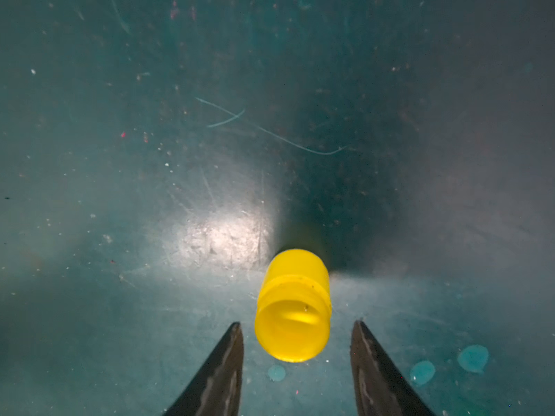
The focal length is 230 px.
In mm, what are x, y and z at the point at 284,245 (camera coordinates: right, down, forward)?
(4, 17, 118)

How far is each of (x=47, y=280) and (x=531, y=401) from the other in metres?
0.29

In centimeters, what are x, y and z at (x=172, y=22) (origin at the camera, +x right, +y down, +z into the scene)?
(-4.2, -6.9, 9.5)

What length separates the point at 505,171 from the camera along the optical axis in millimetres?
93

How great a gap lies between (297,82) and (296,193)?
0.144 feet

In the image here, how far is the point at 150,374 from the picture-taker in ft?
0.52

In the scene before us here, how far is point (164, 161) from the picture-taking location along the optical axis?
0.370 ft

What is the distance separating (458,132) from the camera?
0.09 m

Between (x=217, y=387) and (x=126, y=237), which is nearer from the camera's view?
(x=217, y=387)

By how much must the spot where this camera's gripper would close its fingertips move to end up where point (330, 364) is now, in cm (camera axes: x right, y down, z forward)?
(2.5, 3.7, 4.2)

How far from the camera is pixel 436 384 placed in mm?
132

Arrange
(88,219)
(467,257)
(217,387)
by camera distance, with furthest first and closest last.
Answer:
(88,219), (467,257), (217,387)

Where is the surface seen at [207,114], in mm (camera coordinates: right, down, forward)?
(-30, -38, 104)

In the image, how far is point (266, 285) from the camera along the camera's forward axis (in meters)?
0.10

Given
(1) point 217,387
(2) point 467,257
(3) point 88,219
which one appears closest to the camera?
(1) point 217,387

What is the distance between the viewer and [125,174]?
118 millimetres

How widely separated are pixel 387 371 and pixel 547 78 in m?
0.12

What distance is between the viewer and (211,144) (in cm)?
10.7

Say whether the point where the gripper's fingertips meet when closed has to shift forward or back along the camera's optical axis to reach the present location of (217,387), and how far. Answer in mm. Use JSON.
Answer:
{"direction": "back", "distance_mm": 25}

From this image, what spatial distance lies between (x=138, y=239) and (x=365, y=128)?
124mm

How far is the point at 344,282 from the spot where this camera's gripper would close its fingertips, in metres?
0.04

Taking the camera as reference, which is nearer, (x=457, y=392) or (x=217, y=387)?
(x=217, y=387)

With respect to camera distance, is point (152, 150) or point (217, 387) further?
point (152, 150)

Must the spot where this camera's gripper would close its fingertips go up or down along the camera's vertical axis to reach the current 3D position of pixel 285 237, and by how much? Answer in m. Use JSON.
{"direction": "up", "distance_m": 0.035}

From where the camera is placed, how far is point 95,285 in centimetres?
14.1

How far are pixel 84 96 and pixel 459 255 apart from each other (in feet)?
0.61

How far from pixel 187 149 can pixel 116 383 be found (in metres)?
0.16
